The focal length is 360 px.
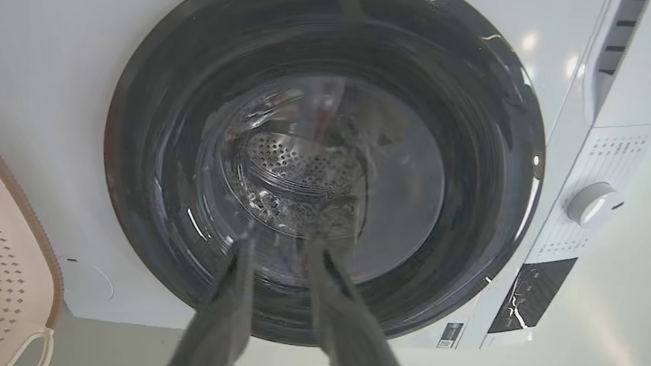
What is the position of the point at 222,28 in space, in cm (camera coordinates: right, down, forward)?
(-9.6, -14.4, 33.9)

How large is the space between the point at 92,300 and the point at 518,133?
2.210 feet

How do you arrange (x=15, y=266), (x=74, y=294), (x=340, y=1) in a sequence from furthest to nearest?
1. (x=74, y=294)
2. (x=15, y=266)
3. (x=340, y=1)

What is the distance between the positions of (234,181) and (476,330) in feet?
1.590

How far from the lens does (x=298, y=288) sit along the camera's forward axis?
1.720ft

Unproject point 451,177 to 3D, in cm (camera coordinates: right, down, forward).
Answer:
(13.6, -0.5, 41.0)

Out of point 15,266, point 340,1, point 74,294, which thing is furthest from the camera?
point 74,294

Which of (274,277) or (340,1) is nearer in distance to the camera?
(340,1)

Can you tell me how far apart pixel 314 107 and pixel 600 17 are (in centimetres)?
29.2

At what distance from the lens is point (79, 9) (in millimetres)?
359

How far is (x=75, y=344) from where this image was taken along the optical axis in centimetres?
67.7

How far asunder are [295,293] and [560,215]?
38.2cm

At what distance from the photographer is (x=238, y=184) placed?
1.574 ft

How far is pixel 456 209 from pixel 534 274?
0.819 feet

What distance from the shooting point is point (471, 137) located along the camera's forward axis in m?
0.382

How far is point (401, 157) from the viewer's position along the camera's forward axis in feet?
1.396

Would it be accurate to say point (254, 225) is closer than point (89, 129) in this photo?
No

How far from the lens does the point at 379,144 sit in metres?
0.430

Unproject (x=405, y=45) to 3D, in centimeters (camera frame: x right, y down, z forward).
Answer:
(7.0, -12.3, 34.5)

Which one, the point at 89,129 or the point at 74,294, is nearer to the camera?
the point at 89,129

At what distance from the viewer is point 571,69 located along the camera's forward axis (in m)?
0.404

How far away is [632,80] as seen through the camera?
0.421 metres

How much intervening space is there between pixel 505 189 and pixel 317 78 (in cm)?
23.6
